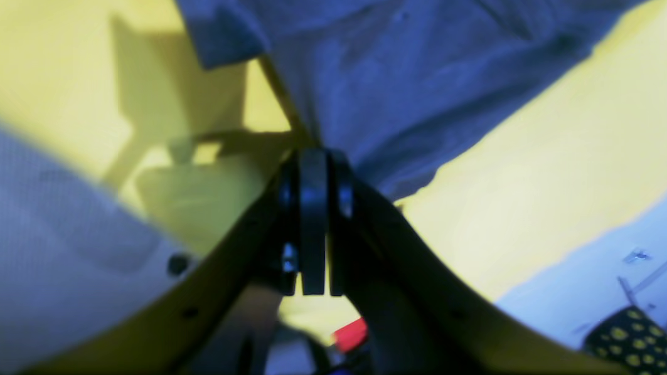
Q1. Find the distance between point 571,279 and point 650,193.
a. 4 in b. 8 in
A1. a

Q2. For this image, determine the depth of point 571,279.
a. 131 in b. 28 in c. 61 in d. 13 in
A2. d

Q3. Depth estimate for point 650,193, please.
a. 11 in b. 17 in c. 25 in
A3. a

Q4. Distance of point 566,197 from the lens?
a. 5 in b. 10 in c. 7 in d. 14 in
A4. b

Q5. Tell me the distance from the viewpoint to point 68,151.
a. 5 in b. 3 in c. 1 in d. 2 in
A5. a

Q6. Report the depth value at point 172,150.
a. 7 in b. 11 in c. 3 in d. 5 in
A6. d

Q7. Of point 89,365 and point 484,259, which is a longer way from the camera?
a. point 484,259 b. point 89,365
A7. a

